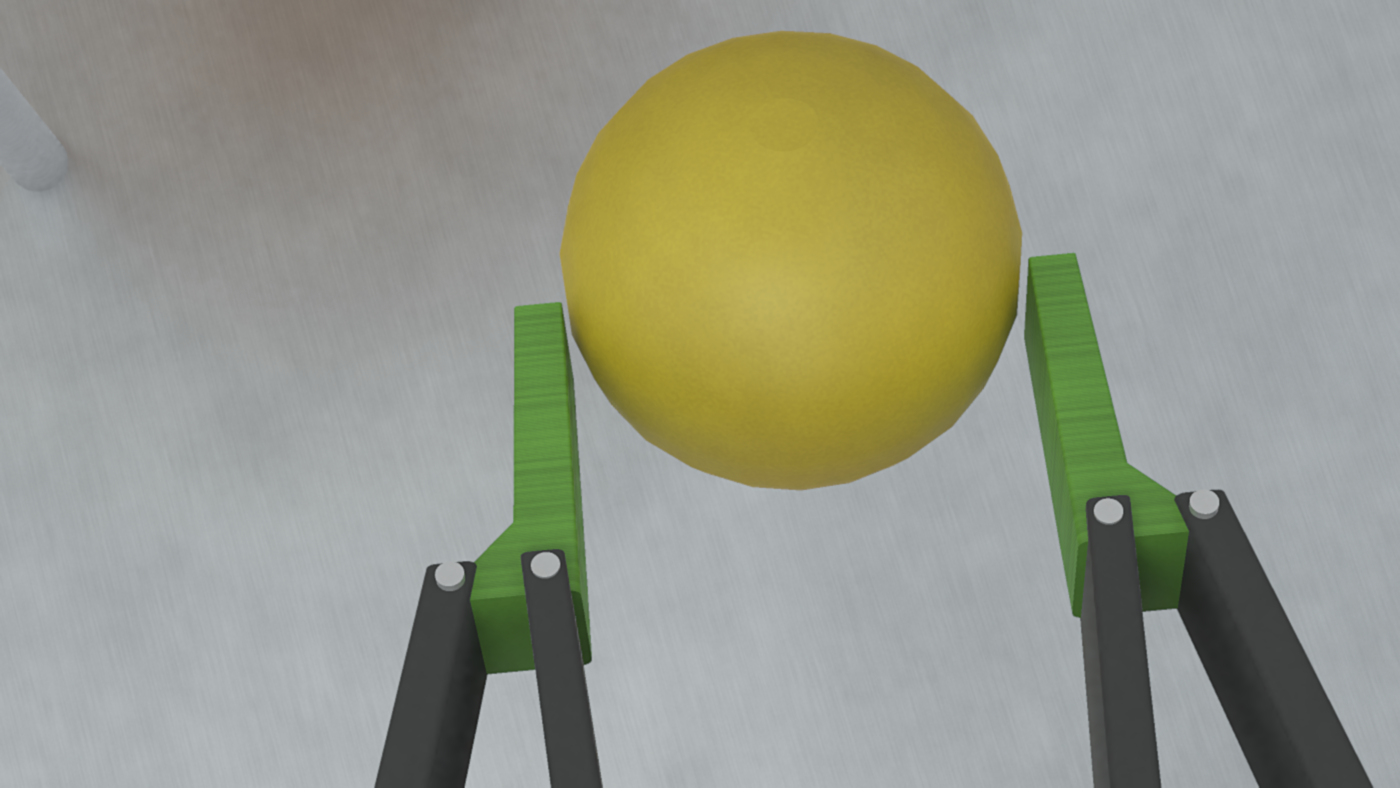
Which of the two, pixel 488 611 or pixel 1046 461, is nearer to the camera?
pixel 488 611

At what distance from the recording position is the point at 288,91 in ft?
4.765

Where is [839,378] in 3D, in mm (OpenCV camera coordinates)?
(22, -2, 484)

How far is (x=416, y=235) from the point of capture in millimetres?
1436

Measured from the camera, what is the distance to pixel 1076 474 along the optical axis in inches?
18.95

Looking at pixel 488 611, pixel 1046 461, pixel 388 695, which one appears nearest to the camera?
pixel 488 611

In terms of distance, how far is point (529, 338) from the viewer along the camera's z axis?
0.502m

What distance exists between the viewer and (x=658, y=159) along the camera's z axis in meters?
0.491

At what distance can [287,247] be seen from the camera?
1.436 meters

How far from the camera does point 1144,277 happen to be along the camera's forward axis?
4.664ft

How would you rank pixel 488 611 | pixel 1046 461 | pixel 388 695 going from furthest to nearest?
1. pixel 388 695
2. pixel 1046 461
3. pixel 488 611

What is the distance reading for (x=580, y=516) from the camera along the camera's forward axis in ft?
1.638

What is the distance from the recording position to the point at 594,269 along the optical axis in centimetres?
49.6

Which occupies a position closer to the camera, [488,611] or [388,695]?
[488,611]

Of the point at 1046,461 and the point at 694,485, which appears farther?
the point at 694,485

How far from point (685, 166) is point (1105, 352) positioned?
0.947m

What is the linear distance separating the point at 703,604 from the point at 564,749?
3.087 ft

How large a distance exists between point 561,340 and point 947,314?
0.211ft

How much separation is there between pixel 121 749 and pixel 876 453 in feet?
3.109

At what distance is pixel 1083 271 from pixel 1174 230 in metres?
0.047

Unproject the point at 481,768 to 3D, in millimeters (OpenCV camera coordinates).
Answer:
(-99, 170, 1382)

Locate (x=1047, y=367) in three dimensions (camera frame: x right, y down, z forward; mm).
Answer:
(56, -4, 494)

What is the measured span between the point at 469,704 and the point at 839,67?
0.119 meters
